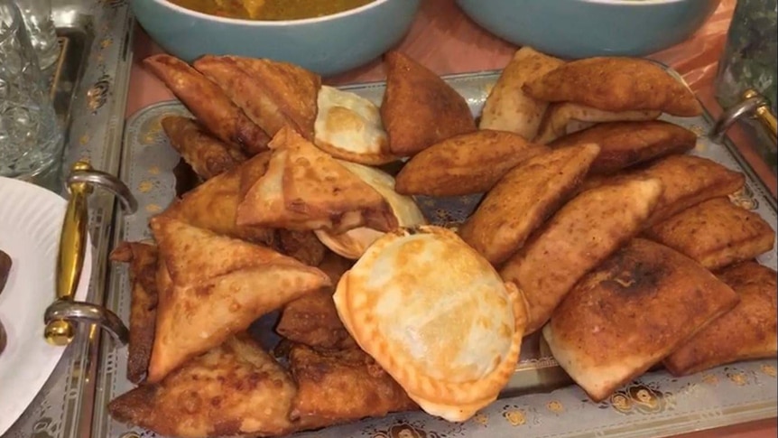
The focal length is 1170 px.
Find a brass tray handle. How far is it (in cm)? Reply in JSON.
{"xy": [76, 257], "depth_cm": 66.0}
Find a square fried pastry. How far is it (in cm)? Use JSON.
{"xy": [632, 314], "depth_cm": 61.5}
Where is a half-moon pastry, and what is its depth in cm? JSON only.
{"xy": [434, 318], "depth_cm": 59.6}
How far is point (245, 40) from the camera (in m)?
0.790
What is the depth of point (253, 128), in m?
0.717
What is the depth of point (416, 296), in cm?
60.1
